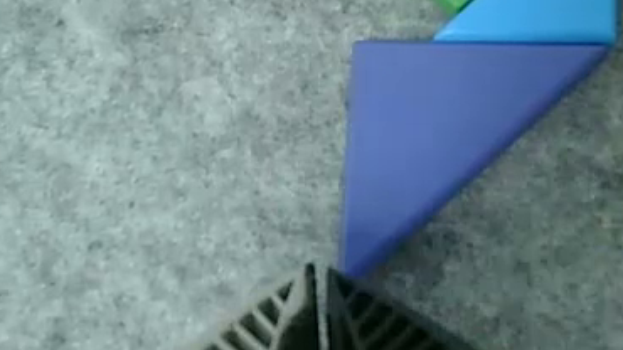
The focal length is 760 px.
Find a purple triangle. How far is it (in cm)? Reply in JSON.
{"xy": [436, 108], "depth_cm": 14.0}
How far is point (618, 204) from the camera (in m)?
0.141
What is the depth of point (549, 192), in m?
0.143
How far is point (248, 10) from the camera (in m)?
0.159
